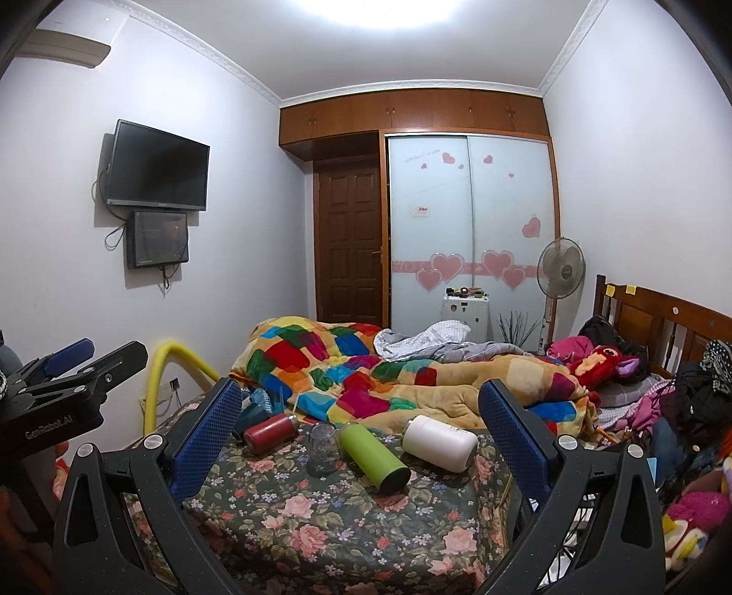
The z-distance from the camera to pixel x=327, y=94 is 215 cm.
Relative to the camera, pixel x=382, y=164 sits at a depth of 221 cm.
Pixel x=360, y=93 sits 209 cm from the camera.
Between pixel x=292, y=364 and pixel x=460, y=426, the greater distance from the camera belongs to pixel x=292, y=364.
Pixel x=342, y=138 sits 234 cm from the camera.
